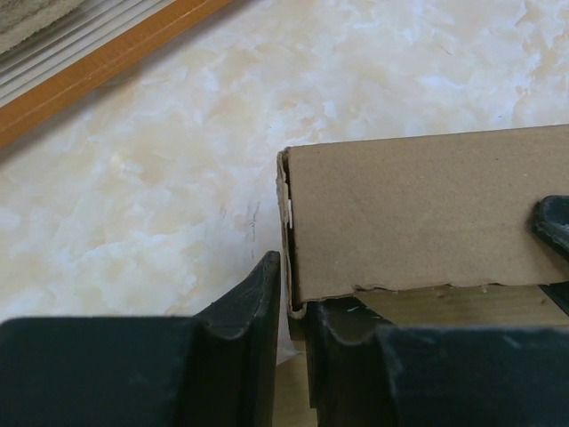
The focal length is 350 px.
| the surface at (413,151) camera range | 4 in. |
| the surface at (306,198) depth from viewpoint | 4 in. |
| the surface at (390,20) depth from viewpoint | 10 in. |
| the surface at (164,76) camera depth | 9 in. |
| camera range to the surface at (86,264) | 8 in. |
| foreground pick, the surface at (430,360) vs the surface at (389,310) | The surface at (430,360). |
